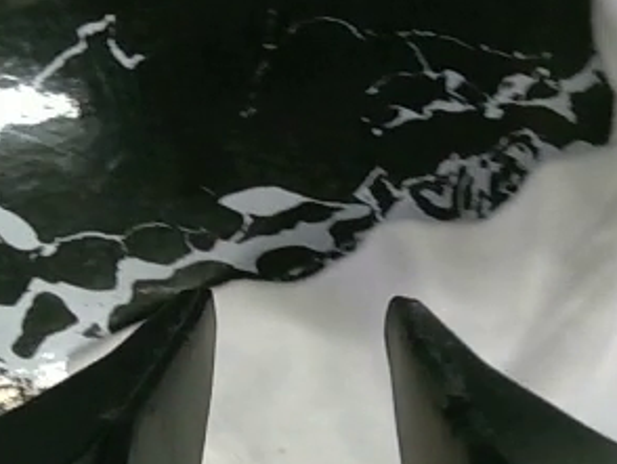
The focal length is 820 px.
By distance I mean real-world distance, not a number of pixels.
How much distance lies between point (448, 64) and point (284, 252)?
5.2 centimetres

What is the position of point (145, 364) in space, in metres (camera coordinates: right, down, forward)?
(-0.022, 0.018, 0.110)

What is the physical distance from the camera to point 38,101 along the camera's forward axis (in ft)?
0.502

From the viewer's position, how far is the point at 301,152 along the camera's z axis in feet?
0.538

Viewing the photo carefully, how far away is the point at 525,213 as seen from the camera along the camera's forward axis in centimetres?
17.7

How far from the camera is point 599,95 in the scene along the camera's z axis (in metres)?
0.166

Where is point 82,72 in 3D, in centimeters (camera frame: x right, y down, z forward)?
(-4.2, -3.0, 15.1)

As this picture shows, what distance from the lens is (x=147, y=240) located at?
0.169m

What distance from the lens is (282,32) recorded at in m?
0.153

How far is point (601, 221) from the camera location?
18.0 centimetres

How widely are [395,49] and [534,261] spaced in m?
0.060

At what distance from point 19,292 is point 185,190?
0.137 ft

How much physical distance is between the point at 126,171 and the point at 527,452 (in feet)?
0.341

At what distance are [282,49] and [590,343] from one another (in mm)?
103

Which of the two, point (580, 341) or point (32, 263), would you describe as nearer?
point (32, 263)

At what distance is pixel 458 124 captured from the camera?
0.542 ft

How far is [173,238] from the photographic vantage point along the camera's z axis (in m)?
0.170

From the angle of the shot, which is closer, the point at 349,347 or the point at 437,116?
the point at 437,116

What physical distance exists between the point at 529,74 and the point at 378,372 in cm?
7.5

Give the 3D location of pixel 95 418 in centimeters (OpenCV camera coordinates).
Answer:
(-2.4, 2.1, 9.1)
